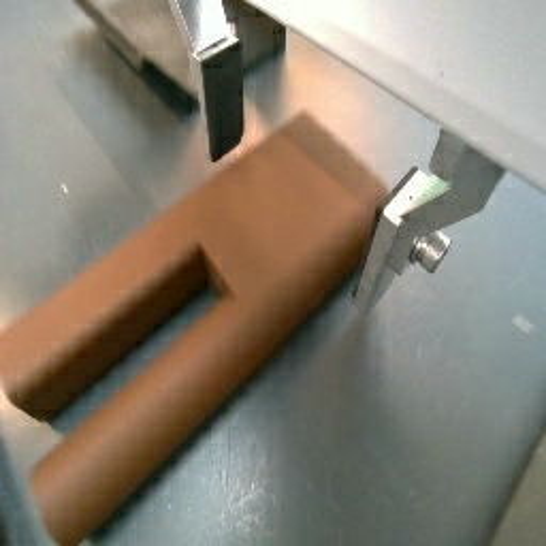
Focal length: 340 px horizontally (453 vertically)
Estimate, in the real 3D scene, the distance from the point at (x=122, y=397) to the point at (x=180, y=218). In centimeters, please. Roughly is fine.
6 cm
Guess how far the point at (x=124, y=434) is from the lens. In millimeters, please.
103 mm
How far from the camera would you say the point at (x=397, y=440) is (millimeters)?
122 mm
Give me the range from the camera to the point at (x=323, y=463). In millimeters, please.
119 mm
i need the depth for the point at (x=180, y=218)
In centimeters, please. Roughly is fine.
14 cm
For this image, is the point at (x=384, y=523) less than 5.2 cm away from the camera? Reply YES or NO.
NO
